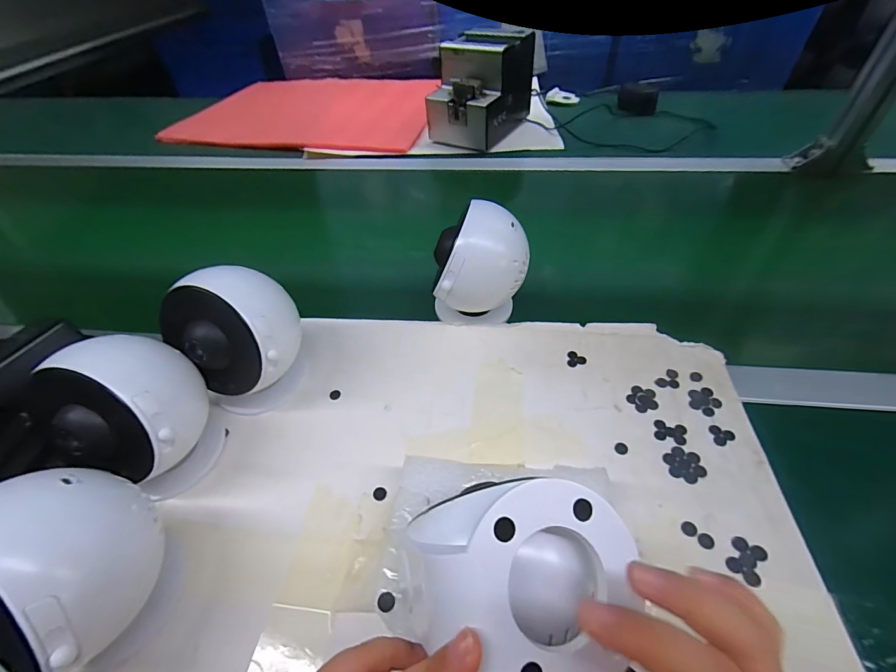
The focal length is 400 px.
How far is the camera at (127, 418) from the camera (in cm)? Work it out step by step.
Edges: (23, 408), (210, 408)
Real size ≈ 13.9 cm
Size in pixels = 210 - 23 = 187 px
Depth = focal length · real size / size in pixels = 400 · 13.9 / 187 = 29.7 cm
